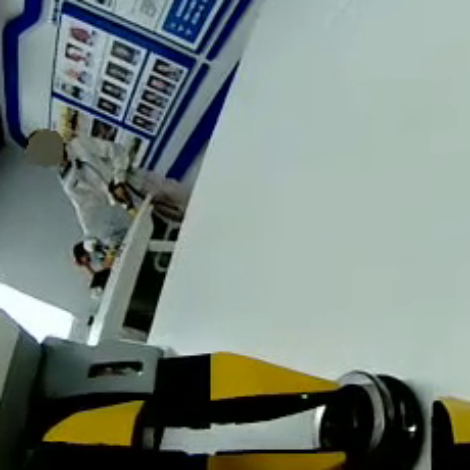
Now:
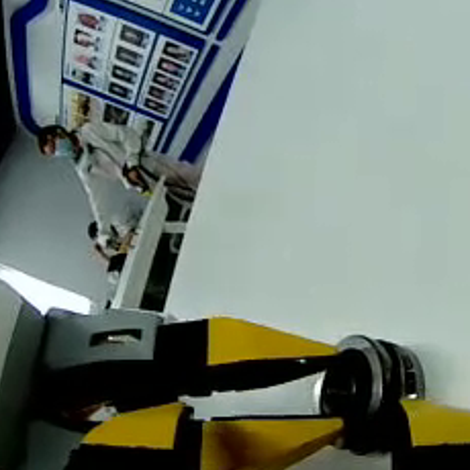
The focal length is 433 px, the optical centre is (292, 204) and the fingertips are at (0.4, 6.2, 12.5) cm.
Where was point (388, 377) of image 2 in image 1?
[390, 412]
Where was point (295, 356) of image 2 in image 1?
[297, 392]
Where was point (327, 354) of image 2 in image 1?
[328, 389]
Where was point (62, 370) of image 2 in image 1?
[59, 400]
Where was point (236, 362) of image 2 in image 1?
[238, 397]
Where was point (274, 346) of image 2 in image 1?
[277, 382]
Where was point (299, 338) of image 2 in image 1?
[300, 374]
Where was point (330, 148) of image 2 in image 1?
[327, 179]
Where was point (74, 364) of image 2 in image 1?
[71, 394]
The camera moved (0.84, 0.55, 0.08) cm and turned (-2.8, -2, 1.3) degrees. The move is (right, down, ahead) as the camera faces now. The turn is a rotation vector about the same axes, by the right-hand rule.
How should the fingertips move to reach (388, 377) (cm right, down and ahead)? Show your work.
Same point in image 1: (390, 412)
Lens distortion: too large to triangulate
Estimated depth ≈ 12.7 cm
Right of the camera ≈ 3.0 cm
Down from the camera ≈ 5.5 cm
From the fingertips = (right, down, depth) - fingertips = (3.0, 5.5, 12.7) - (0.4, 6.2, 12.5) = (2.6, -0.7, 0.2) cm
Between the fingers? maybe
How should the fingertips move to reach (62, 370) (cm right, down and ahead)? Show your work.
Same point in image 1: (59, 400)
Lens distortion: too large to triangulate
Estimated depth ≈ 14.9 cm
Right of the camera ≈ -9.4 cm
Down from the camera ≈ 6.8 cm
From the fingertips = (right, down, depth) - fingertips = (-9.4, 6.8, 14.9) - (0.4, 6.2, 12.5) = (-9.8, 0.6, 2.4) cm
Between the fingers? no
